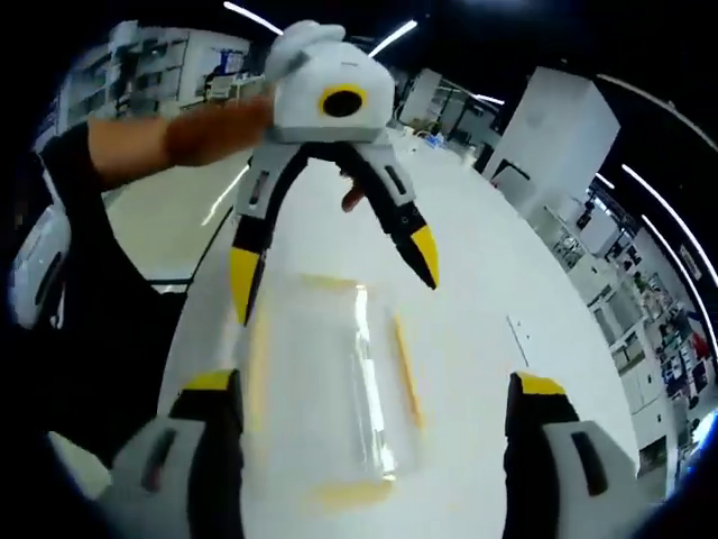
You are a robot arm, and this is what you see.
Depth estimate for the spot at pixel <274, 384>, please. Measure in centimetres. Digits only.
22.8
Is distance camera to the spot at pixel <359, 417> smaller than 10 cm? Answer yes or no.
no
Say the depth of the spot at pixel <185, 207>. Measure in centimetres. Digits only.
149.6
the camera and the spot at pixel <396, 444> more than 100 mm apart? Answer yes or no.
yes
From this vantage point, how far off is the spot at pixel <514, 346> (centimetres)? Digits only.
38.3
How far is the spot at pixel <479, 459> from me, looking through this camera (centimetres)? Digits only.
21.5
